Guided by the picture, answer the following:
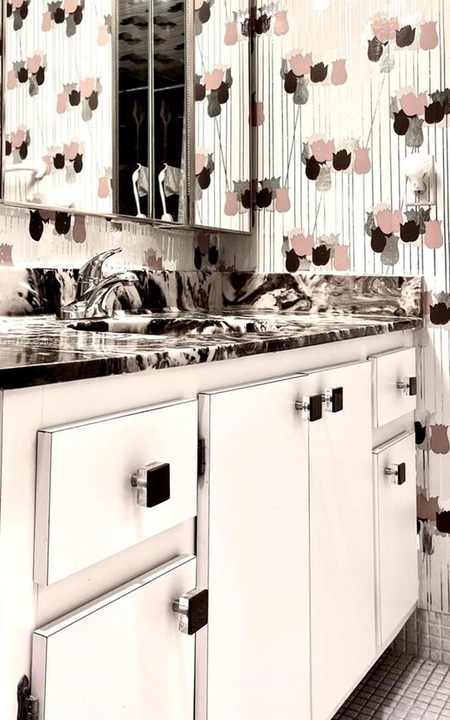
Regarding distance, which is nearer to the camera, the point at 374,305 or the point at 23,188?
the point at 23,188

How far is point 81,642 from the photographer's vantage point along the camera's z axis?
0.69 meters

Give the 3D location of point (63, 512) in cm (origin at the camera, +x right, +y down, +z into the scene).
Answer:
(-15, 14, 65)

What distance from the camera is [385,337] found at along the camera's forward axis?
159 centimetres

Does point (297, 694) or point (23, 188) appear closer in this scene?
point (297, 694)

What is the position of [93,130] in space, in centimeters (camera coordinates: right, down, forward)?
(-29, -51, 154)

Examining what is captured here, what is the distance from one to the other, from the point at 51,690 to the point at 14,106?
108cm

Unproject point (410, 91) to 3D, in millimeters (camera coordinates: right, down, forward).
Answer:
(476, -689, 1775)

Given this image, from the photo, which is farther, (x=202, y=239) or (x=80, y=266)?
(x=202, y=239)

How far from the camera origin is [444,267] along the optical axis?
5.74ft

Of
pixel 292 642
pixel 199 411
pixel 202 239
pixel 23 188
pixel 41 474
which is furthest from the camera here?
pixel 202 239

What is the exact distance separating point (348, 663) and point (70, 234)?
1059mm

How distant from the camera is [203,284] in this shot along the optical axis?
6.59ft

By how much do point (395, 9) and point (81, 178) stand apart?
0.95 metres

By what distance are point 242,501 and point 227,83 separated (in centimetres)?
136

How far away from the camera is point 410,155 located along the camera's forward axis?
5.83 ft

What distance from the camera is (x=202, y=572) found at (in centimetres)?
89

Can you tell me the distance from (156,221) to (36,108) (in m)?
0.44

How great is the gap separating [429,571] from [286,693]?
0.82 meters

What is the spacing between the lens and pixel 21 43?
1.35 metres

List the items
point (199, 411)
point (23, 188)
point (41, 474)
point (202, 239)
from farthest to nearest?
point (202, 239) → point (23, 188) → point (199, 411) → point (41, 474)

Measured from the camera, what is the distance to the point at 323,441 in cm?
122

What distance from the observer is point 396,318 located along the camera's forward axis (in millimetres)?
1719
